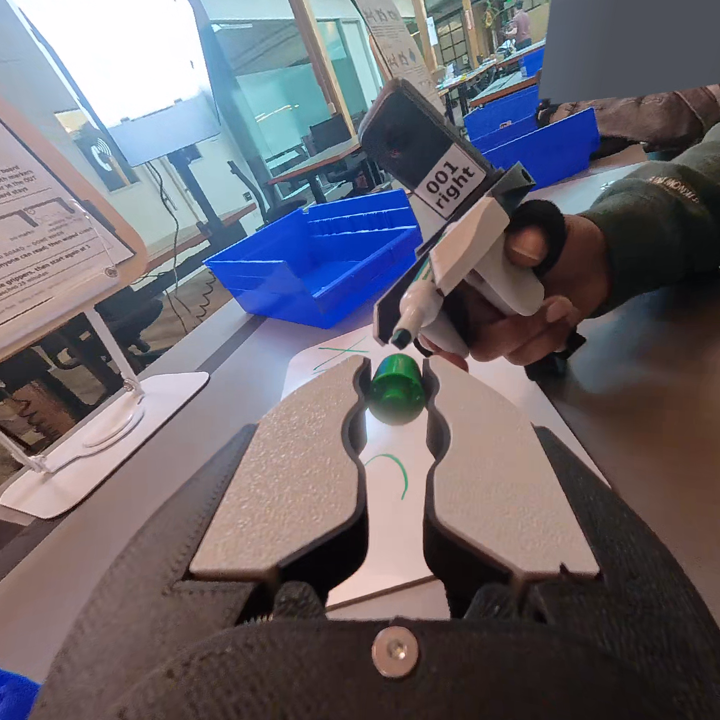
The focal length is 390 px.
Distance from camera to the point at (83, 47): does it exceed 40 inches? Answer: no
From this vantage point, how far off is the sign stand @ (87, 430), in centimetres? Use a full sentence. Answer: In camera coordinates, the sign stand @ (87, 430) has a depth of 53.8 centimetres.
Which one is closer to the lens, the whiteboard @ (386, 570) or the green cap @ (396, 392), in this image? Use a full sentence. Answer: The whiteboard @ (386, 570) and the green cap @ (396, 392) differ in depth, and the closer of them is the green cap.
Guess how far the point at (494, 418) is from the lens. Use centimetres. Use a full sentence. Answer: The camera sees the point at (494, 418) at a depth of 9.4 centimetres.
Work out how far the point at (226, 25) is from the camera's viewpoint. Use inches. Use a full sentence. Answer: From the lens, the point at (226, 25) is about 207.6 inches away.
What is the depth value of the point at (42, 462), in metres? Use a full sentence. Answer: Seen from the camera, the point at (42, 462) lies at a depth of 0.473 metres.
